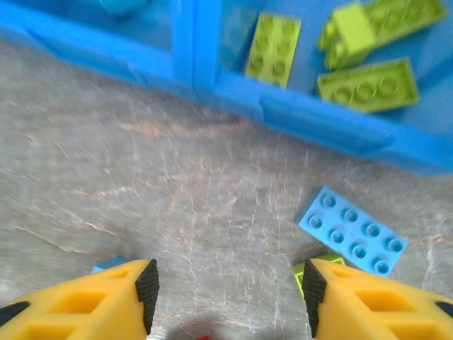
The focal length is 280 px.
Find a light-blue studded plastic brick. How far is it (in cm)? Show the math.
Position in the image: (352, 231)
Endpoints: (309, 204), (396, 262)
Size in pixels = √((396 − 309)² + (262 − 204)²) = 105 px
Actual size ≈ 6.5 cm
Distance from the camera = focal length × actual size / size in pixels = 280 × 6.5 / 105 = 17.3 cm
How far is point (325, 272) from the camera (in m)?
0.078
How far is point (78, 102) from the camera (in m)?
0.220
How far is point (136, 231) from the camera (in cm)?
20.5
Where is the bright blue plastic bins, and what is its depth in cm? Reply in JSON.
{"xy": [192, 71], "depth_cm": 15.0}
